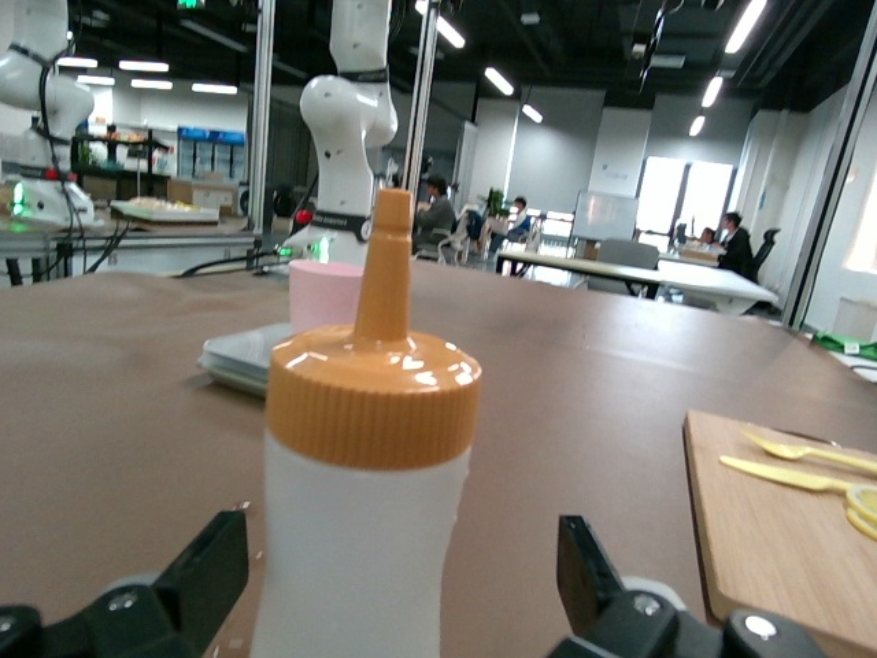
[request] Quick one: lateral offset from the jaws to the bottle?
[reply] Left by 0.4 cm.
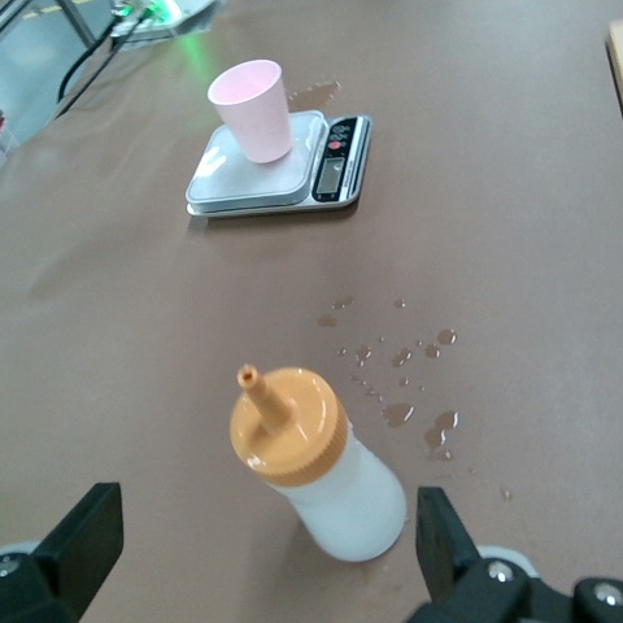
[request] Quick one: lateral offset from the jaws to the small kitchen scale @ <319, 175>?
a) left by 2.9 cm
b) right by 2.9 cm
[reply] b
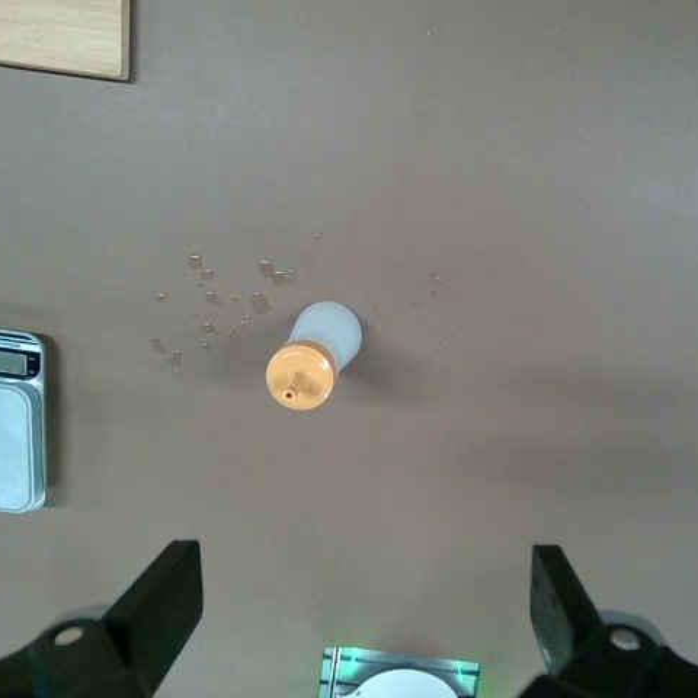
[request] Quick one: lateral offset from the jaws to the bottle?
a) left by 5.6 cm
b) right by 5.6 cm
[reply] a
